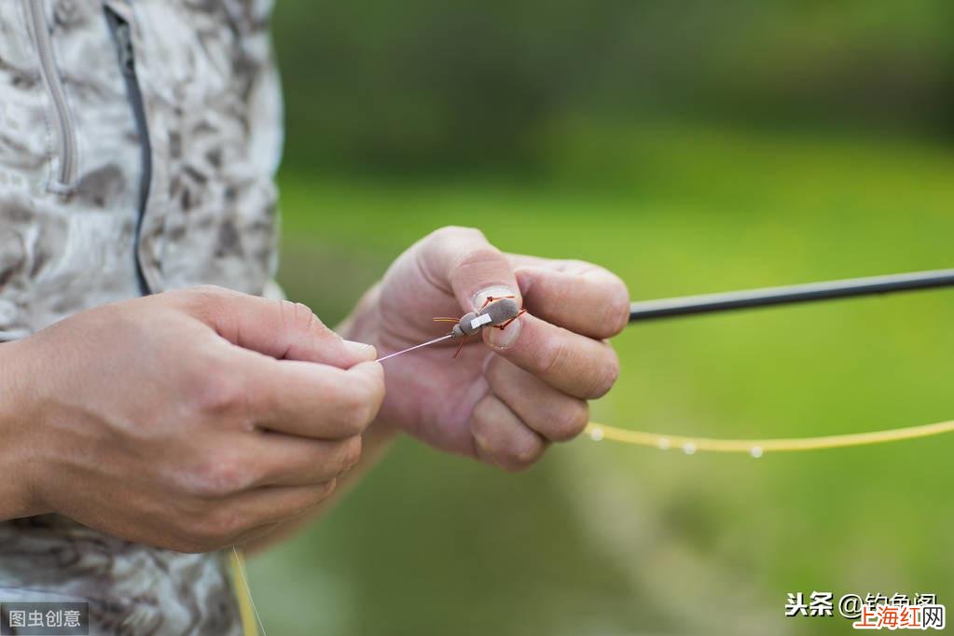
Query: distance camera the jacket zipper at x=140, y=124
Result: 56.3 cm.
